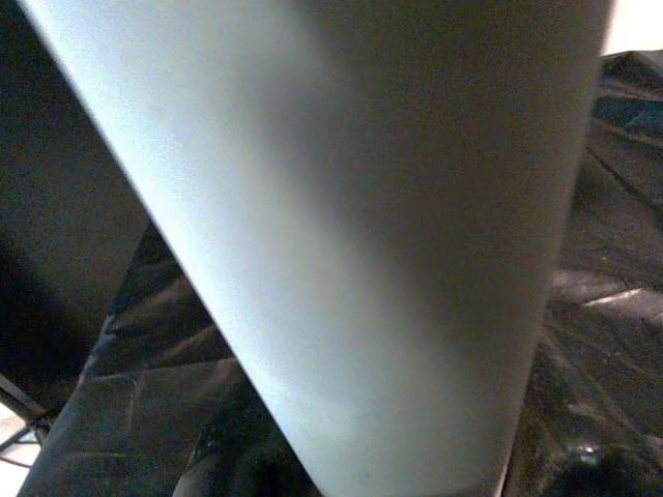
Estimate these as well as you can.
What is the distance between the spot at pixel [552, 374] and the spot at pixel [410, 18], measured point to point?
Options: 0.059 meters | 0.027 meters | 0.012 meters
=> 0.059 meters
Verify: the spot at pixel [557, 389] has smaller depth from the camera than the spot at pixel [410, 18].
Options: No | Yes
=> No
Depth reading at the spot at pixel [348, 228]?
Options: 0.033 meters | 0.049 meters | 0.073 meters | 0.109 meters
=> 0.033 meters
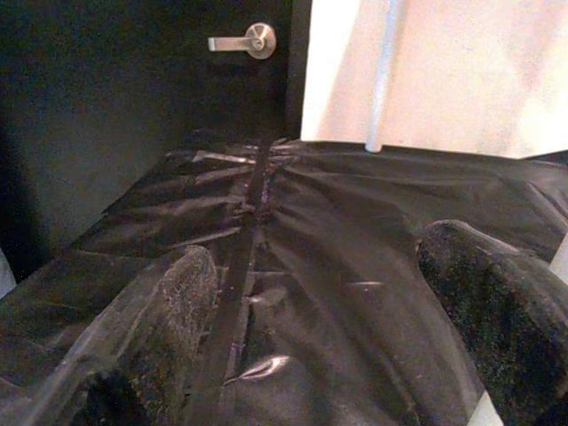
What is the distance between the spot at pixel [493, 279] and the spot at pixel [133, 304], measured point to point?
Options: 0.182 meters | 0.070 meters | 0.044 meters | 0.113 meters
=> 0.070 meters
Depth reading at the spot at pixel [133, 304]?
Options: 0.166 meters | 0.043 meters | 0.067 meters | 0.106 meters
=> 0.067 meters
